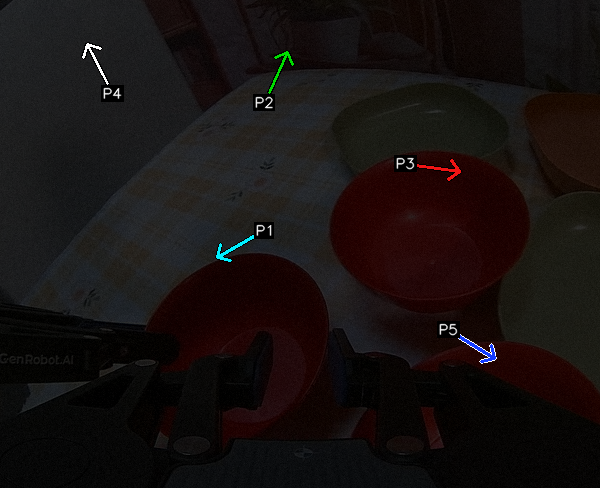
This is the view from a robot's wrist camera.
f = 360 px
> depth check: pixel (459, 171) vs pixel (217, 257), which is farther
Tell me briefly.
It would be pixel (217, 257).
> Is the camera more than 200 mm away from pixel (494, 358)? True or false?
False.
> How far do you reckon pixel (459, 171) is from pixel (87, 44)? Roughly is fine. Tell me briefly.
It's about 1051 mm.
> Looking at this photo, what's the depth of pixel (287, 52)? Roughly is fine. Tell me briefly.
The camera is 638 mm from pixel (287, 52).
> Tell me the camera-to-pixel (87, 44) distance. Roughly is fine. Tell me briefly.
Approximately 790 mm.
